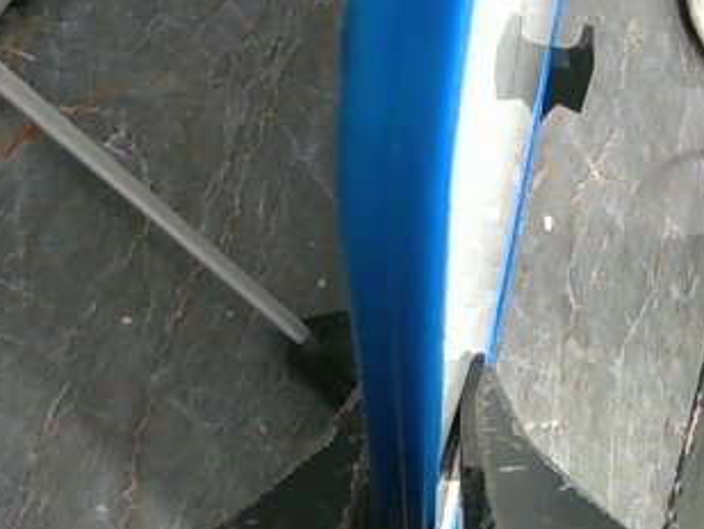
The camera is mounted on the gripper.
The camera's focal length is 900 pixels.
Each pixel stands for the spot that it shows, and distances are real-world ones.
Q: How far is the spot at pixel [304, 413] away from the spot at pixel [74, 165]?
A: 8.5 cm
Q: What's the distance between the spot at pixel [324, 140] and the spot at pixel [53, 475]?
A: 11.8 cm
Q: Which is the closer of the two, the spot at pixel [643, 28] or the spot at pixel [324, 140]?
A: the spot at pixel [324, 140]
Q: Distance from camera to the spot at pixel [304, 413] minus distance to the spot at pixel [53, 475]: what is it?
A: 5.4 cm
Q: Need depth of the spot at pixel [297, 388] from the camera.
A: 23.2 cm
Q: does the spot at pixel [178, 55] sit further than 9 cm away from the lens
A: yep
